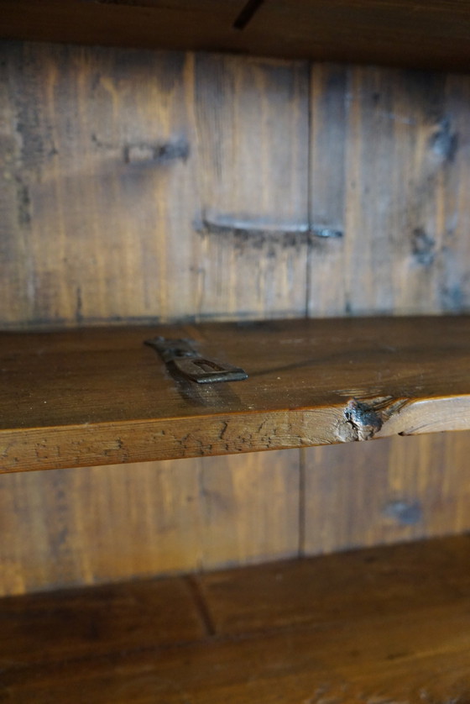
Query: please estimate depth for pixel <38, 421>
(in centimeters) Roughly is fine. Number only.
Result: 64
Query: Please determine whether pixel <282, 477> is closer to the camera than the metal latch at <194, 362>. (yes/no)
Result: No
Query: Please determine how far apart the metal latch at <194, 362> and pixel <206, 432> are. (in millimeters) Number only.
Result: 104
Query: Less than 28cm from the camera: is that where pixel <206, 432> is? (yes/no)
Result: No
